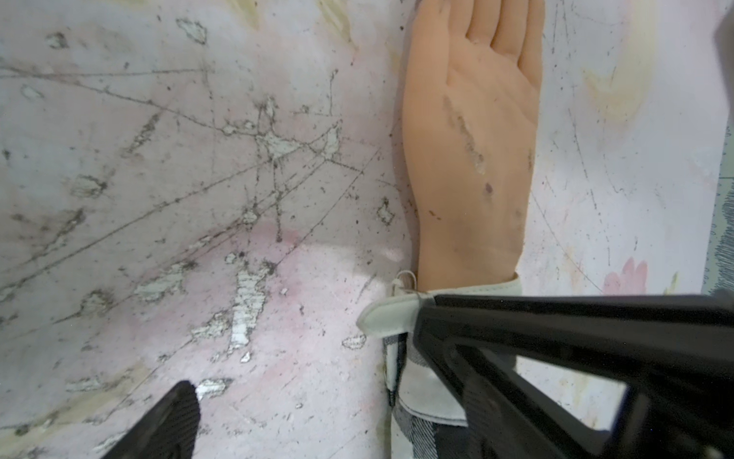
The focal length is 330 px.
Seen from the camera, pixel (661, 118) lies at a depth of three hundred sixty-nine millimetres.
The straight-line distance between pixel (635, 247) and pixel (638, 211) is thirty-three millimetres.
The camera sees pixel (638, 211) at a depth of three hundred sixty millimetres.
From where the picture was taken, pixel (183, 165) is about one hundred thirteen millimetres away.
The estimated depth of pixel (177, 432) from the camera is eighty millimetres.
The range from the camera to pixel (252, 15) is one hundred twenty-one millimetres.
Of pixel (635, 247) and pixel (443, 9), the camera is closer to pixel (443, 9).
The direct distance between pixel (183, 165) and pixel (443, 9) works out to one hundred twenty-one millimetres.
